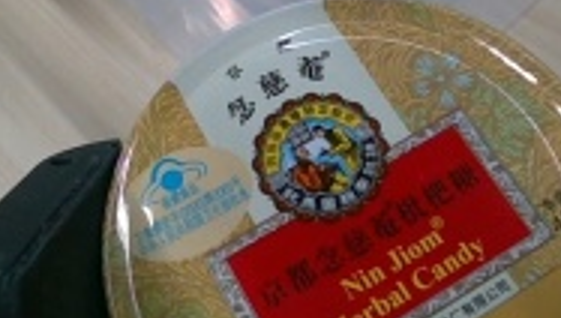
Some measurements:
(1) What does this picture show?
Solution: A close-up of a round gold tin of Nin Jiom Herbal Candy with a red label, with a dark object at the left edge.
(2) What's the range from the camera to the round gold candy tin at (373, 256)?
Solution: Approx. 7.2 cm.
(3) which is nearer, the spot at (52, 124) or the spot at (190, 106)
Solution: The spot at (190, 106).
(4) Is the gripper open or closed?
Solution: Can't tell from this view
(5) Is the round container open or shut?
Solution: Shut
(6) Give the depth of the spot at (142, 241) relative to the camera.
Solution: Approx. 7.4 cm.
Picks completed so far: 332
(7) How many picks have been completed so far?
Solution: So far, 332 picks have been completed.
